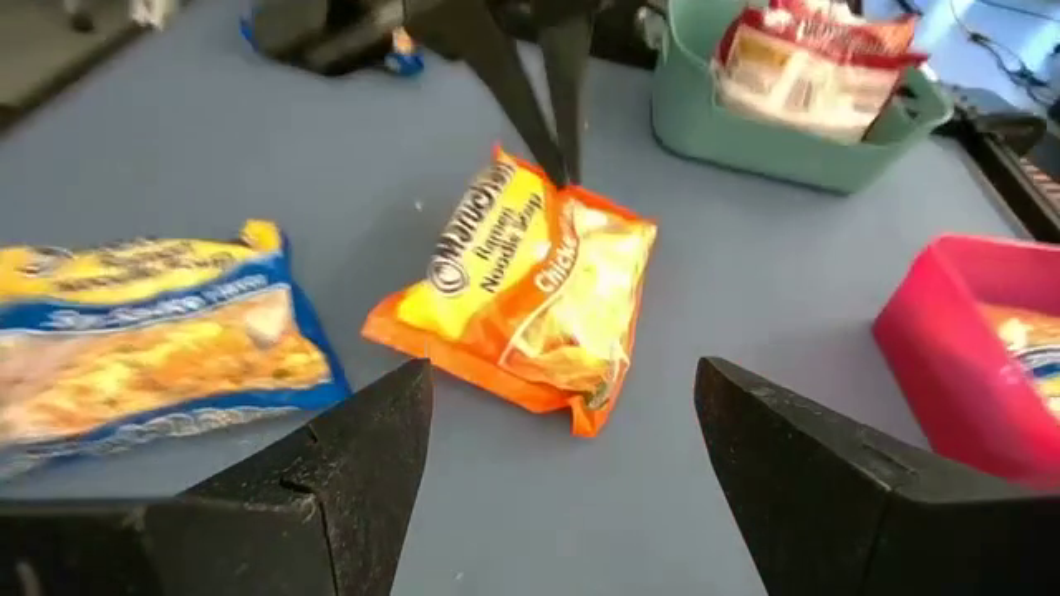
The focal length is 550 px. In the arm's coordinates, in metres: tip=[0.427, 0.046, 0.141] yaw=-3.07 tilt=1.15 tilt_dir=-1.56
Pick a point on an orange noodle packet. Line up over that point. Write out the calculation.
Orange noodle packet: at (524, 290)
Going straight down, the gripper lands: below the picture
Gap right in the picture ≈ 0.000 m
Gap up in the picture ≈ 0.115 m
Picture right, in the arm's axes = (cos(yaw), sin(yaw)) = (cos(-3.07), sin(-3.07)) = (-0.997, -0.072)
Picture up, in the arm's axes = (-sin(yaw), cos(yaw)) = (0.072, -0.997)
Move = gap right × picture right + gap up × picture up = 0.000 × (-0.997, -0.072) + 0.115 × (0.072, -0.997) = (0.008, -0.115) m
Goal = tip + move = (0.427, 0.046) + (0.008, -0.115) = (0.435, -0.069) m
Distance to move = √(0.008² + (-0.115)²) = 0.115 m
Lined up already (within 0.02 m)? 0.115 ≥ 0.02, so no
